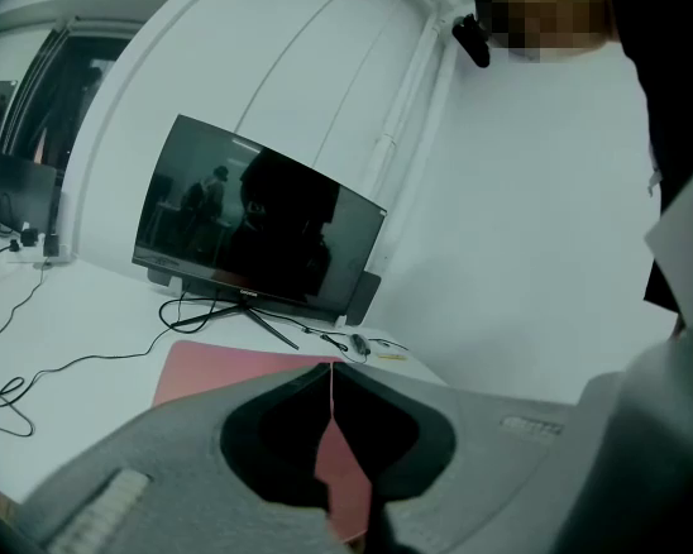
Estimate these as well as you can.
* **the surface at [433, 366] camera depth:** 79.9 centimetres
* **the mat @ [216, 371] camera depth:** 31.2 centimetres
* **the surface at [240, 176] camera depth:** 37.4 centimetres
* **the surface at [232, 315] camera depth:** 51.3 centimetres
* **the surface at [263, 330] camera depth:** 52.5 centimetres
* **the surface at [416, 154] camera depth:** 80.4 centimetres
